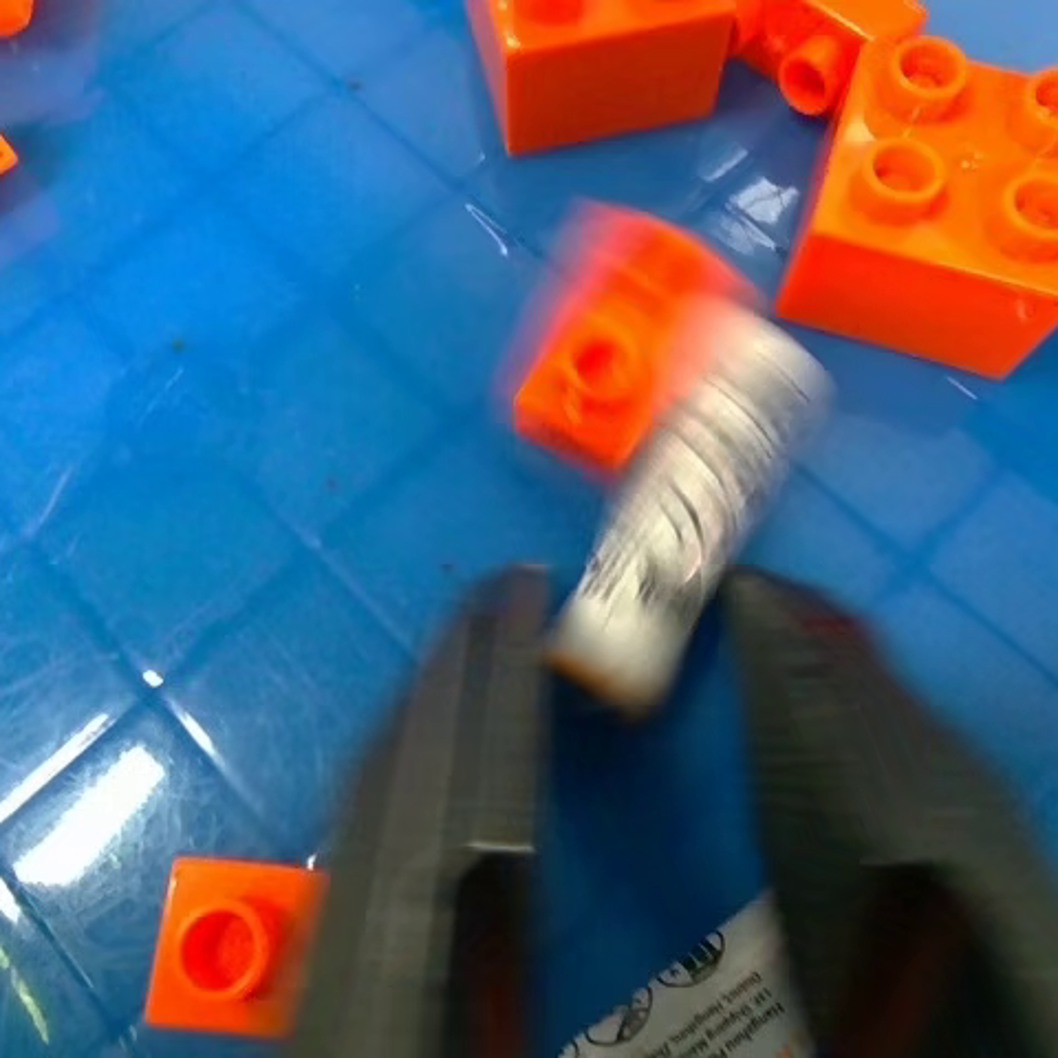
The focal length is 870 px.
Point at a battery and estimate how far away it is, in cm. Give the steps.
Position in the image: (684, 514)
Opposite edges: (625, 473), (746, 540)
Size in the image = √((746 - 625)² + (540 - 473)²) = 138 px
Physical size ≈ 1.7 cm
Distance from the camera = focal length · physical size / size in the image = 870 · 1.7 / 138 = 10.7 cm
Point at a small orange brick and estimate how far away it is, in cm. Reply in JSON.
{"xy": [600, 371], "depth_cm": 11.0}
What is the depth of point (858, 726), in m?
0.070
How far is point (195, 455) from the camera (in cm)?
11.9
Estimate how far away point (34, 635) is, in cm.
11.1
